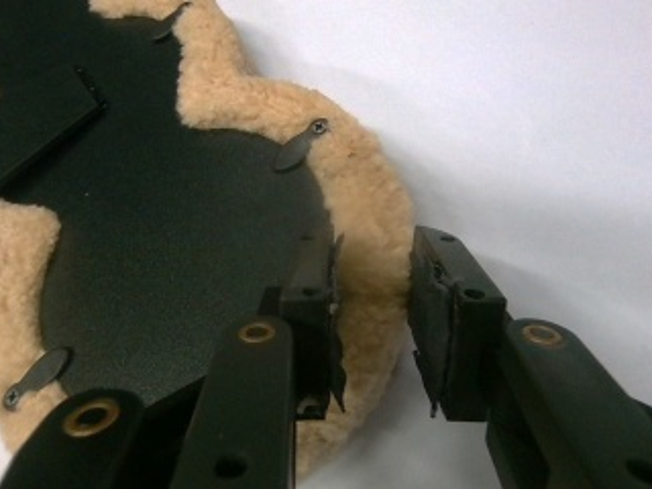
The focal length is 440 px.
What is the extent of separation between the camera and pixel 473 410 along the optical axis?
7.8cm

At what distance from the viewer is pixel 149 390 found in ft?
0.32

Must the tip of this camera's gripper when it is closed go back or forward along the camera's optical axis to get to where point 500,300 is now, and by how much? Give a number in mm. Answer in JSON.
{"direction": "back", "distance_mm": 41}

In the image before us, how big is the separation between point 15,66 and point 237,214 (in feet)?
0.45

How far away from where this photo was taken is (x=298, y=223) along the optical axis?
0.384ft

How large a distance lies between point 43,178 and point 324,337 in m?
0.13

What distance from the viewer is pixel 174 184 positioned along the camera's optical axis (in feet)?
0.45

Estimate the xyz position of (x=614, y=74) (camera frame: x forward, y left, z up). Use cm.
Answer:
(14.9, -9.8, 5.8)

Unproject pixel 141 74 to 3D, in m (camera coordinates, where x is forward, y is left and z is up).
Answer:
(0.167, 0.070, 0.064)

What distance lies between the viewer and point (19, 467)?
0.05 metres

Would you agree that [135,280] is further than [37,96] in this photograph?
No

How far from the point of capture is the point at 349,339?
0.10 meters

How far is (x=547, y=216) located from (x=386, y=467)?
0.284ft

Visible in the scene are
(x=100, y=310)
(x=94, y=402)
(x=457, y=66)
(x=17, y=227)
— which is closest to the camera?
(x=94, y=402)

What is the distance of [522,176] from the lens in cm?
14.1

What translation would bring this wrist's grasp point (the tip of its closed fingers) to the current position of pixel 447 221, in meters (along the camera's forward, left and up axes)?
(0.029, -0.029, 0.014)

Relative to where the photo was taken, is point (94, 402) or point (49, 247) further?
point (49, 247)

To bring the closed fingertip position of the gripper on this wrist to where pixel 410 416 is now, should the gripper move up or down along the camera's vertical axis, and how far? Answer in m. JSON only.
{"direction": "down", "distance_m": 0.040}

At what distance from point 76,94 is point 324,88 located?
0.307ft

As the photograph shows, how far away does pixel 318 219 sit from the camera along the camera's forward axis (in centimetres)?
11.6

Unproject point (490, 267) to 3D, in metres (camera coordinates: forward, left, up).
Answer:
(0.132, -0.049, -0.007)

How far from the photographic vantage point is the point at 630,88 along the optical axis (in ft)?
0.48

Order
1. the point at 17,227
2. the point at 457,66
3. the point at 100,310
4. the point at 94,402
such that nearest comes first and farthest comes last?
the point at 94,402 < the point at 100,310 < the point at 17,227 < the point at 457,66

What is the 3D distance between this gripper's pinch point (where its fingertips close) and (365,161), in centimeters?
3.0

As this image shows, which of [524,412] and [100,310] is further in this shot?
[100,310]

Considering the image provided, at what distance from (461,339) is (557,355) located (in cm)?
1.5

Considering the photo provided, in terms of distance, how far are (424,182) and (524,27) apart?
3.02 inches
